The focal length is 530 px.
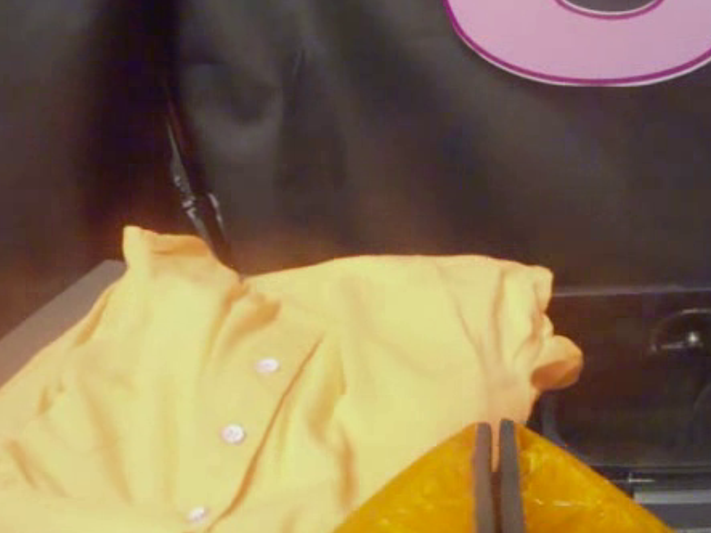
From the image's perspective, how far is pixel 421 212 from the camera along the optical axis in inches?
23.98

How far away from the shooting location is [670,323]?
272 mm

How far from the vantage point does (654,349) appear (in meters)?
0.288

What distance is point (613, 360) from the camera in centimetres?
30.8

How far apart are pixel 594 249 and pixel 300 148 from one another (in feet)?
1.171

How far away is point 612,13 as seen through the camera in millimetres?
348

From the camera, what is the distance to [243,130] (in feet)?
1.923

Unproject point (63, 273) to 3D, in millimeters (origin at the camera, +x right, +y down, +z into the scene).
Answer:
(-312, 16, 494)

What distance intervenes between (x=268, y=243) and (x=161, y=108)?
0.236 metres

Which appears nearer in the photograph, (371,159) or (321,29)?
(321,29)

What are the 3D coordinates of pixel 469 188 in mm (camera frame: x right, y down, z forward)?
(122, -97, 555)

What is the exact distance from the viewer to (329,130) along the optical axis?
1.902ft

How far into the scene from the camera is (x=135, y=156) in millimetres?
546

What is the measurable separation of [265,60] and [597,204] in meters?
0.398

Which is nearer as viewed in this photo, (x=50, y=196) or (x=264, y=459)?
(x=264, y=459)

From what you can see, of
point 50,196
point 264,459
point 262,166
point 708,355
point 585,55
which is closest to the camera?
point 264,459

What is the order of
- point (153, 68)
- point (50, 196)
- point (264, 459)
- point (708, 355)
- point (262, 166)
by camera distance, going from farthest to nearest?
point (262, 166), point (153, 68), point (50, 196), point (708, 355), point (264, 459)

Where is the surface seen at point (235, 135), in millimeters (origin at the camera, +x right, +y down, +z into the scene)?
(-147, -168, 590)

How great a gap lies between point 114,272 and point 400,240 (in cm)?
34.4

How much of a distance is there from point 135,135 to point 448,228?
0.382 m

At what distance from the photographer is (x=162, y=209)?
2.004 ft

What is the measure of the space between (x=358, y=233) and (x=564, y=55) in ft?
1.177

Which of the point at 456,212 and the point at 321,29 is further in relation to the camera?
the point at 456,212
